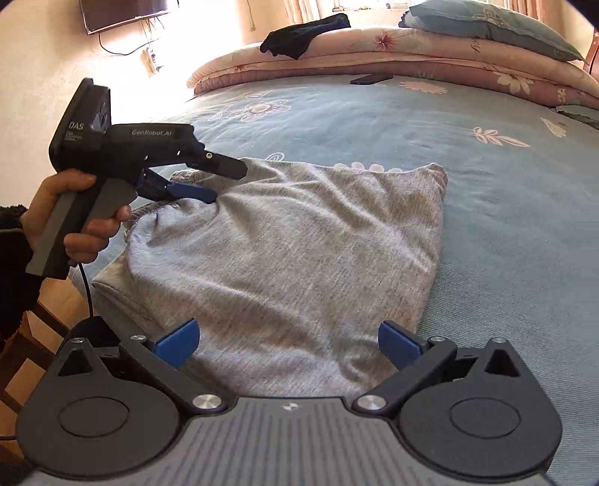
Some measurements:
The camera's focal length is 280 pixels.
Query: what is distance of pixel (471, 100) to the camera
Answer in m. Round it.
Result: About 0.52m
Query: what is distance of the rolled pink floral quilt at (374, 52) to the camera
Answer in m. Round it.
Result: About 0.75m
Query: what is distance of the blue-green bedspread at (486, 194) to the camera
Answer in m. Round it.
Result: About 0.25m
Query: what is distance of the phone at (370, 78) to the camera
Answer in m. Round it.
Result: About 0.73m
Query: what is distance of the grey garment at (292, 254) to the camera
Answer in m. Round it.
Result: About 0.20m
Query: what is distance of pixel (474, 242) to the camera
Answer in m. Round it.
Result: About 0.21m
